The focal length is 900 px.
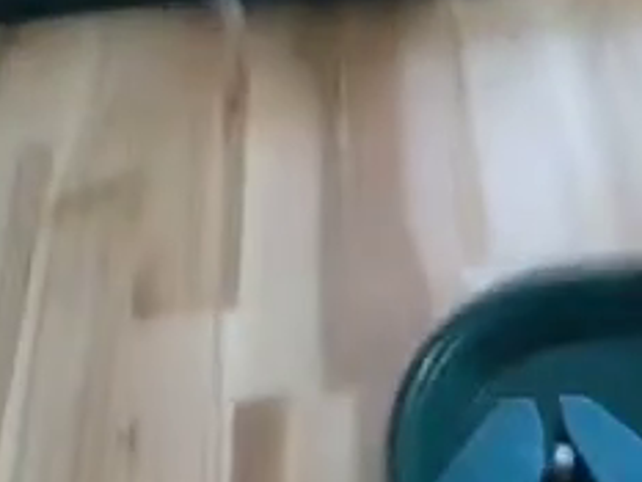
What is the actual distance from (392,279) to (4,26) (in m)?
0.258

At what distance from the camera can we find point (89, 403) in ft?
1.138

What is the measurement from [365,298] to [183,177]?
105mm

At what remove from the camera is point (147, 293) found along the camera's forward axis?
1.214 ft

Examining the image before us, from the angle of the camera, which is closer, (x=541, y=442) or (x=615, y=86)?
(x=541, y=442)

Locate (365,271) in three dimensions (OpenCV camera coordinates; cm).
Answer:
(1.9, 1.2, 35.4)

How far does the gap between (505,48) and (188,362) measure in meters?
0.199

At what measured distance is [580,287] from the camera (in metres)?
0.303

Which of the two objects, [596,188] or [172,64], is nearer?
[596,188]

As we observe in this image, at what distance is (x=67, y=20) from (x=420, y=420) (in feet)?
0.969

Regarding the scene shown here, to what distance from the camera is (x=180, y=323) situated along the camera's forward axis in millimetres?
359

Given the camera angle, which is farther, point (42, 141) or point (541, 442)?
point (42, 141)

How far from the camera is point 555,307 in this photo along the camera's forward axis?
305 millimetres

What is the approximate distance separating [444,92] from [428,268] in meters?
0.093

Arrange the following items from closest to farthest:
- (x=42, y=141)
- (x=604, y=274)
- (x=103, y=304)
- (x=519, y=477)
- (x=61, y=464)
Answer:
(x=519, y=477) → (x=604, y=274) → (x=61, y=464) → (x=103, y=304) → (x=42, y=141)

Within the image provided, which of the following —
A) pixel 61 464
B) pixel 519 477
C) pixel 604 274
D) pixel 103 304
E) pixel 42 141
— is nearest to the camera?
pixel 519 477

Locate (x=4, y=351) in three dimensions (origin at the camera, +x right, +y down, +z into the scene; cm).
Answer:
(-12.0, 4.3, 36.9)

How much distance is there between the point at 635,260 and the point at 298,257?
132 mm

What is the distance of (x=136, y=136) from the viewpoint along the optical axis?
423 mm

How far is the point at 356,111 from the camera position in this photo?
1.326ft

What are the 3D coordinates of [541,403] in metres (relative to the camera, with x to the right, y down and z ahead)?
(0.077, 0.057, 0.303)

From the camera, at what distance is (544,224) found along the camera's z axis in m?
0.350

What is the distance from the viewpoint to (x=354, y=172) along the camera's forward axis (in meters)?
0.384
